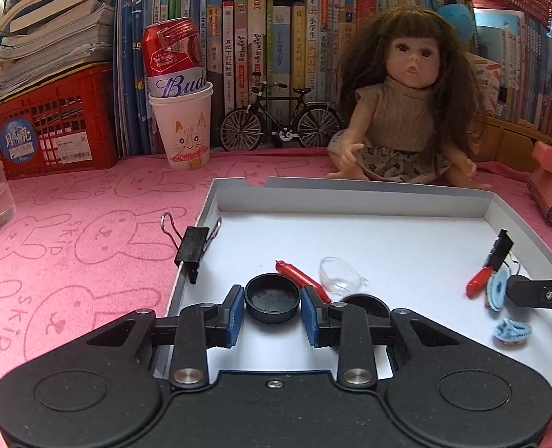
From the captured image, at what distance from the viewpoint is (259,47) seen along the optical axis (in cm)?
34.2

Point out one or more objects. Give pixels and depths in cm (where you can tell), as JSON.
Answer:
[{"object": "clear plastic dome", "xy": [340, 277]}, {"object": "black round cup", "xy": [273, 298], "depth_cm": 16.7}, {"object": "shallow white box", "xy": [354, 198], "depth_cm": 25.3}, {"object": "doll", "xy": [400, 111], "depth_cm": 29.8}]

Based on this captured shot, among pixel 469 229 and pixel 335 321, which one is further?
pixel 469 229

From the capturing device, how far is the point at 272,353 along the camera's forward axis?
148mm

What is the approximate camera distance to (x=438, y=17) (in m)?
0.215

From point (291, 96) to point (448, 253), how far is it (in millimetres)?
293

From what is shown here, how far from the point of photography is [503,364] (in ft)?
0.168

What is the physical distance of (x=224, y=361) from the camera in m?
0.141

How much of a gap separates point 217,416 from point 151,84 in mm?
321

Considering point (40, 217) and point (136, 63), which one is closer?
point (40, 217)

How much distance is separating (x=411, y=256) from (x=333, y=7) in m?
0.340

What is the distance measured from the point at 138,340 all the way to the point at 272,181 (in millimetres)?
194

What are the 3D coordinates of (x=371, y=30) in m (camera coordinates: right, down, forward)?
(0.108, -0.218, 0.259)

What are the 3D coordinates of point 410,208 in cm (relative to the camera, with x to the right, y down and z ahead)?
(13.0, -1.5, 25.8)

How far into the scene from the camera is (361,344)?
7.6cm

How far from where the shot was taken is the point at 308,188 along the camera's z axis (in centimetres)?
25.0

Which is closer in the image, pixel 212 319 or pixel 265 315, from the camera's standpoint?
pixel 212 319

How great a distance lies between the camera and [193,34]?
25.4cm
